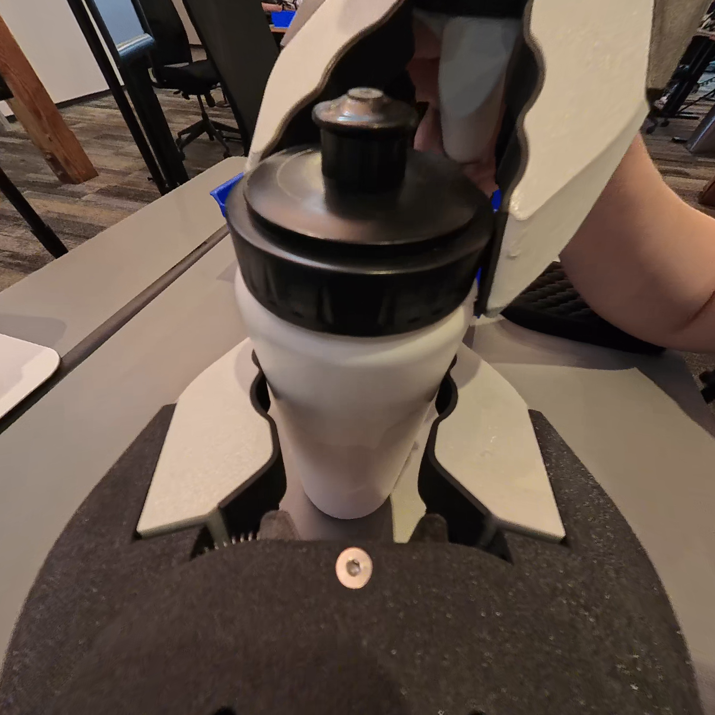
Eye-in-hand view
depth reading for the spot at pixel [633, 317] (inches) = 11
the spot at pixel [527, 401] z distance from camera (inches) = 11
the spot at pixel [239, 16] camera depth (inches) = 39
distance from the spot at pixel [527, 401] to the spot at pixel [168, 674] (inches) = 12
